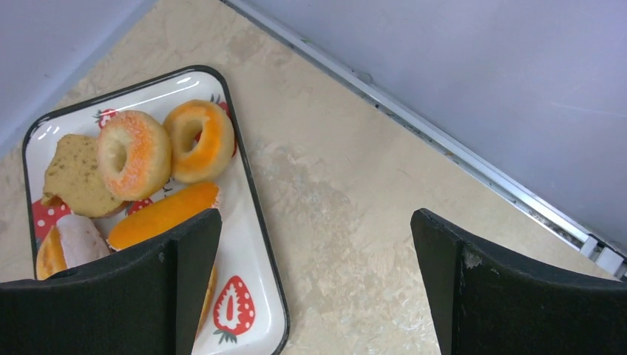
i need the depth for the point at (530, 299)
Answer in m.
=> 0.07
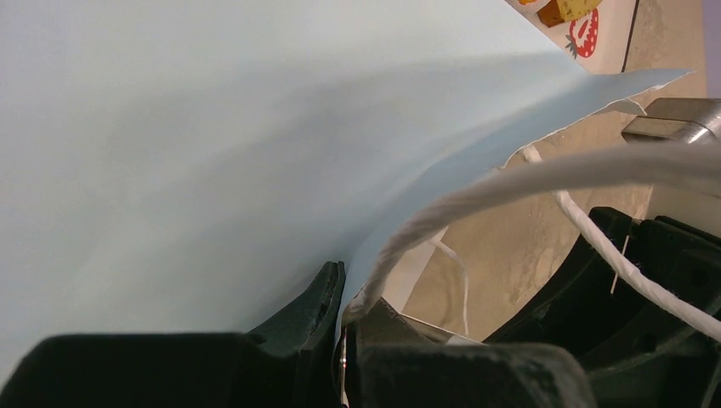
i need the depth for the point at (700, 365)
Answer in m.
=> 0.15
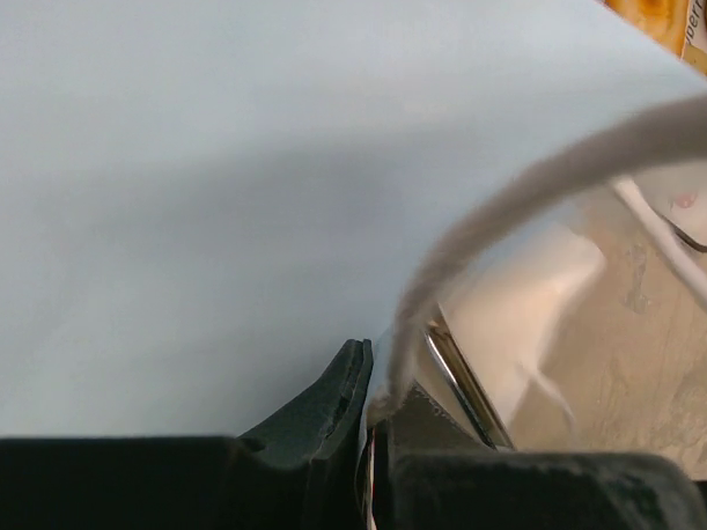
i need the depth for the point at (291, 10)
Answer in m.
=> 0.22
